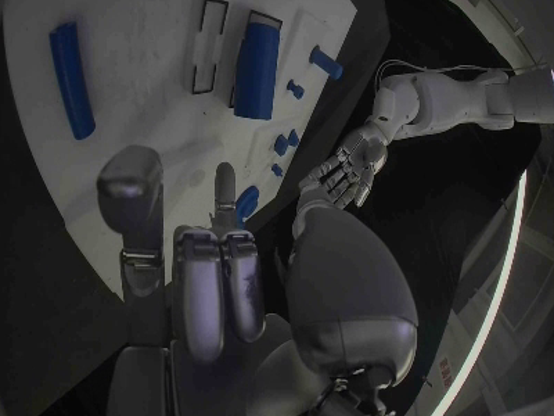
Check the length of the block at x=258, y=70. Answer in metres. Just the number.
0.069
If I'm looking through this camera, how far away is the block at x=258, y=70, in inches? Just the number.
4.9
